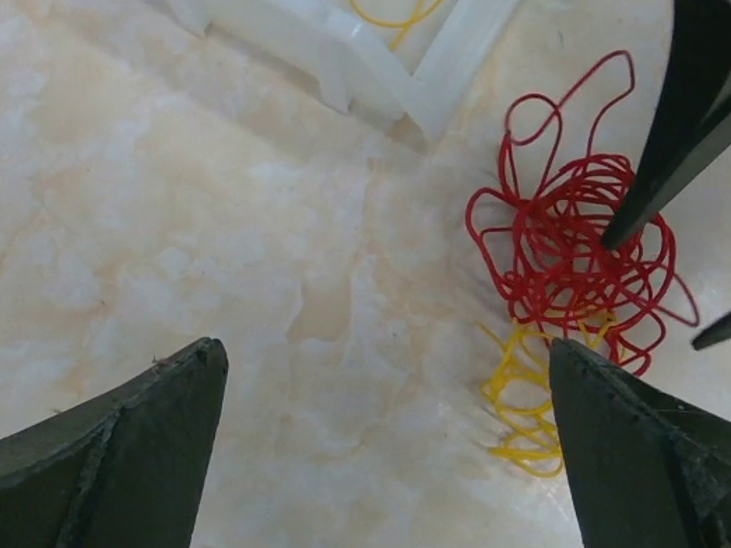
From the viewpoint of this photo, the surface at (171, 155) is 0.32 m away.
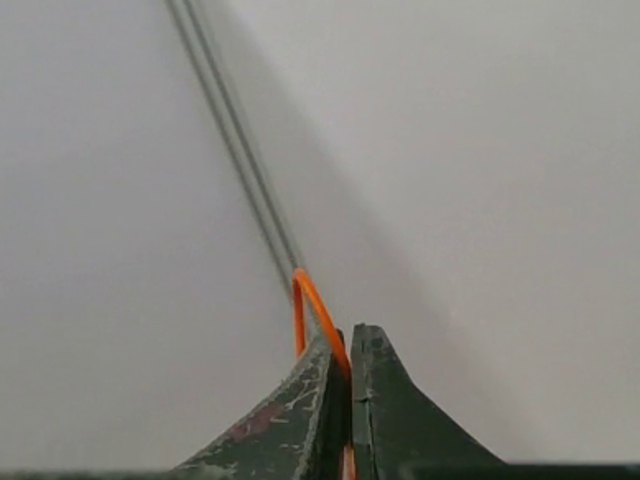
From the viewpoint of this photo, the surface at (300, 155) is 0.91 m away.
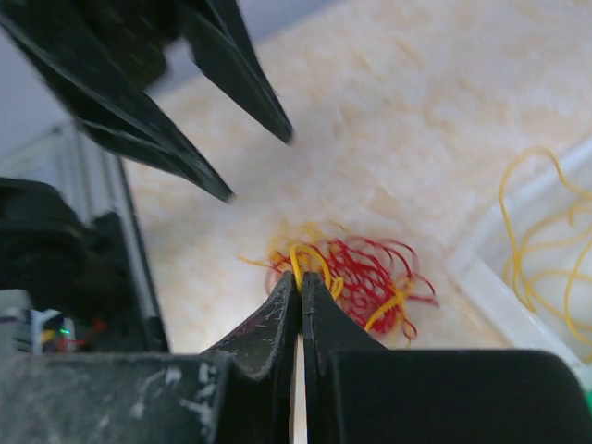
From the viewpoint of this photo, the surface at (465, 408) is 0.03 m away.
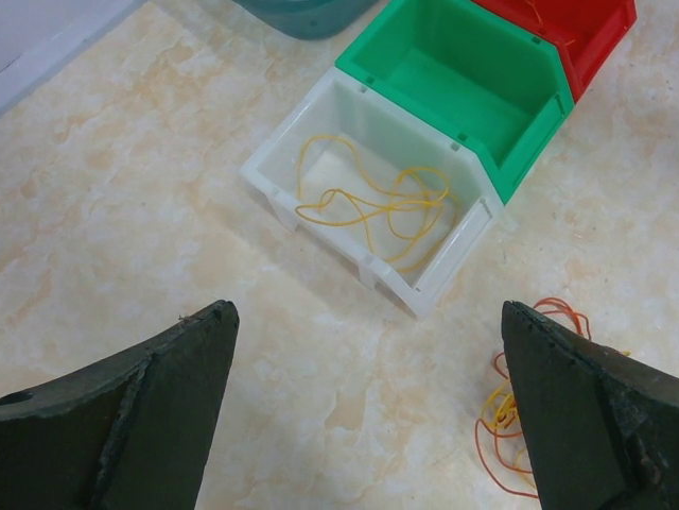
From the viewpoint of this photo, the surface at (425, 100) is 0.45 m away.
